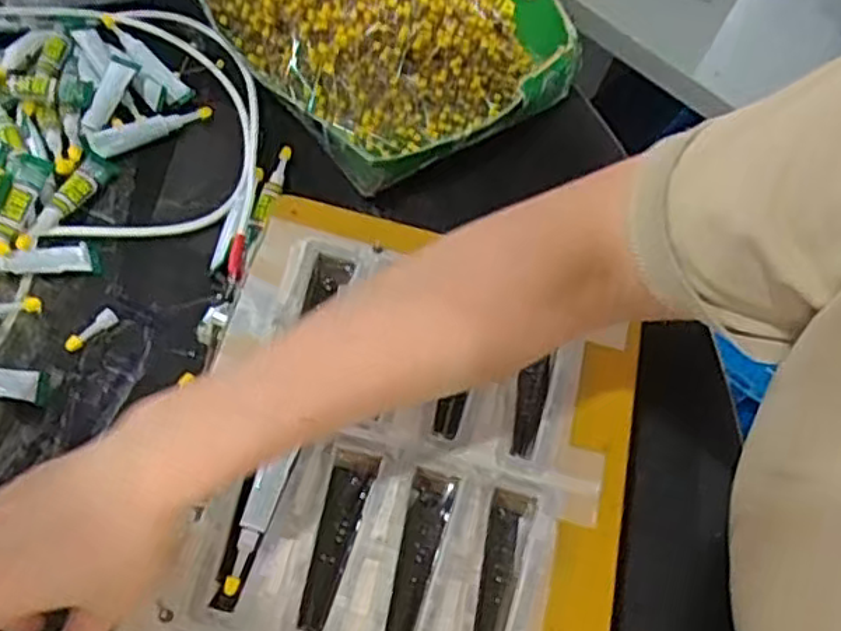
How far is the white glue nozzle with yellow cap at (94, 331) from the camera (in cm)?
45.3
